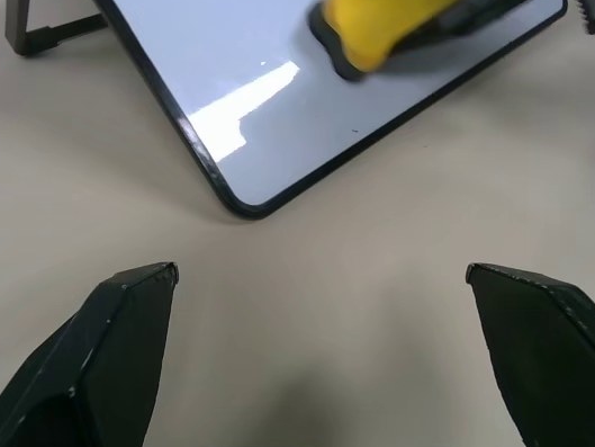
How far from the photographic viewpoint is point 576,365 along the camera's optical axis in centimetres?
6.7

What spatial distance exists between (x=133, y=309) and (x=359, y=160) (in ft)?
0.466

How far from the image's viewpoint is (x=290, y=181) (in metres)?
0.175

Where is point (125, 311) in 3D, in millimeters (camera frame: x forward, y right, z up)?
(70, -28, -14)

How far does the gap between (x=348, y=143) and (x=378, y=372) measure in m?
0.100

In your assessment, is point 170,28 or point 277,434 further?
point 170,28

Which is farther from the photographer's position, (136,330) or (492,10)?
(492,10)

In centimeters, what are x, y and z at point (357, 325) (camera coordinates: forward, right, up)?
(14.1, 1.9, -3.3)

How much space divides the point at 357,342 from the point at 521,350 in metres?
0.061

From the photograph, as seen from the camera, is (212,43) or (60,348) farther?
(212,43)

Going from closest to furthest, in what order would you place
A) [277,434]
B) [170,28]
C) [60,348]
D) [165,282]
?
[60,348] → [165,282] → [277,434] → [170,28]

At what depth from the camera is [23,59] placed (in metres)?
0.218

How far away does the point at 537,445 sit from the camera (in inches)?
2.97

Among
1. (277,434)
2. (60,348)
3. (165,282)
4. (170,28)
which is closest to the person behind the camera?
(60,348)

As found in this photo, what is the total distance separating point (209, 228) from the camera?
0.542 feet

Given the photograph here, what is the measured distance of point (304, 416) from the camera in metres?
0.122

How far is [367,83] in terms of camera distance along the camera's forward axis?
203mm

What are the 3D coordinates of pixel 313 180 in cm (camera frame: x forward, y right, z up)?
(18.0, 0.6, 1.7)

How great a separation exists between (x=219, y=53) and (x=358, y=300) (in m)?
0.107

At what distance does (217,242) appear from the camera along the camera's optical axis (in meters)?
0.161

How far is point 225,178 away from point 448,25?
108 mm

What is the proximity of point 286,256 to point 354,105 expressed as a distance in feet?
0.260

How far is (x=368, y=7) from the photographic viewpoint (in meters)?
0.183
